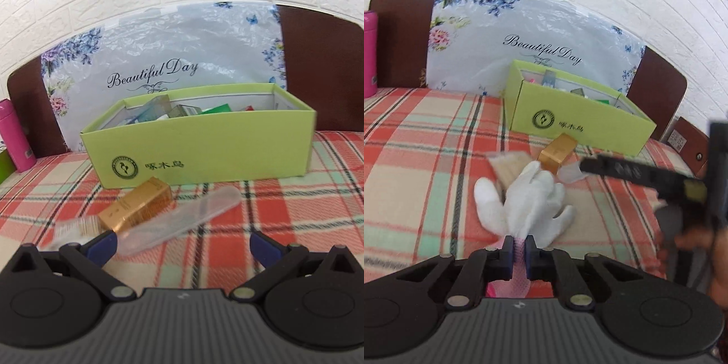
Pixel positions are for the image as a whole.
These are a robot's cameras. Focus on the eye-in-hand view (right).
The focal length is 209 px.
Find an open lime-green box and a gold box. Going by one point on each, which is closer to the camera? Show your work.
Open lime-green box: at (578, 123), depth ≈ 32.2 cm
Gold box: at (558, 151), depth ≈ 28.0 cm
Comparison: 28.0 < 32.2
Closer to the camera: gold box
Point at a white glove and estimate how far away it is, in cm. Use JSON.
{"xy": [533, 202], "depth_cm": 18.0}
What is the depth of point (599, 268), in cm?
8.0
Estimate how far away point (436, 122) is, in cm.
29.6
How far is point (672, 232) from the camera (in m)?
0.141
